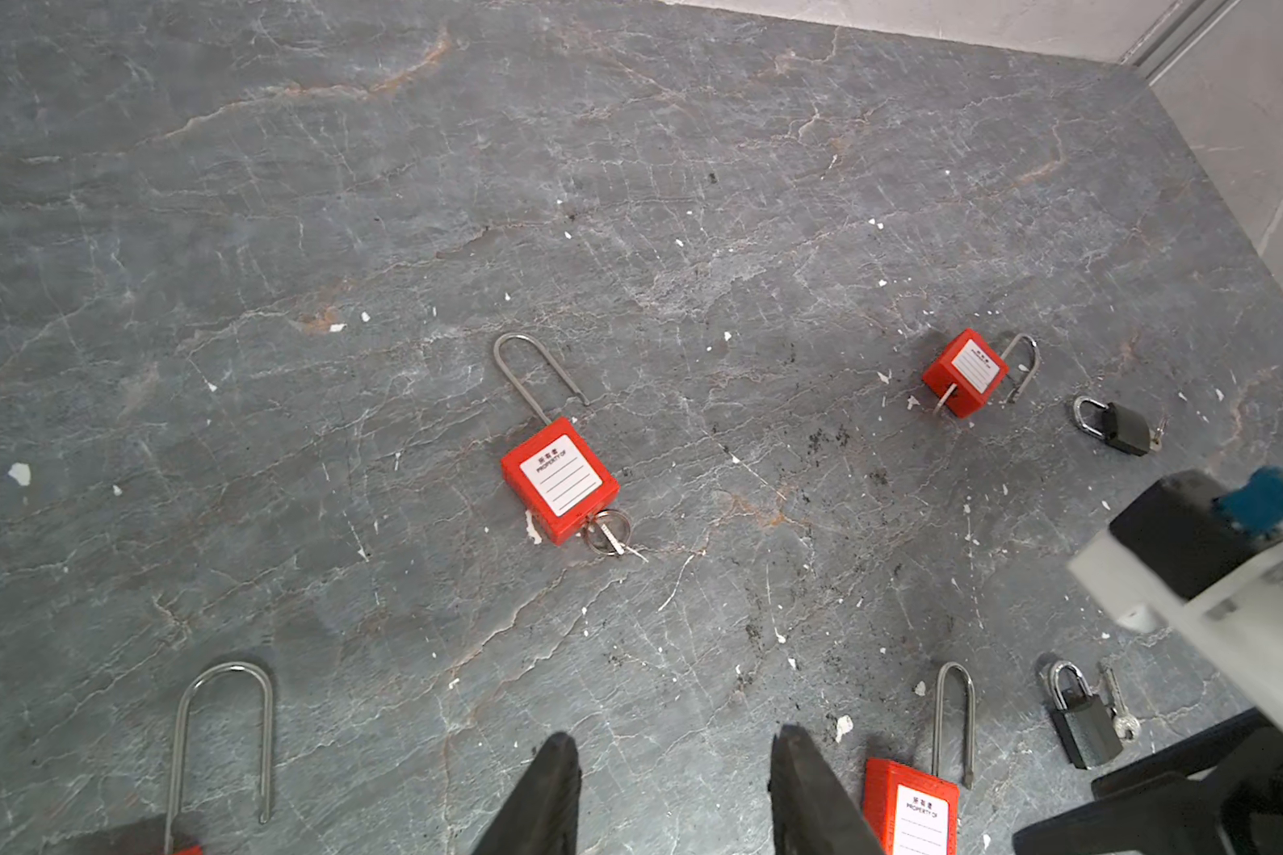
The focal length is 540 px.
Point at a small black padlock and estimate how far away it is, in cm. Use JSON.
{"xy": [1126, 432], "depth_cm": 39.5}
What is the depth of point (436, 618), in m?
0.245
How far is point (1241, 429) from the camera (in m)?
0.451
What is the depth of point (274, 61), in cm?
32.1
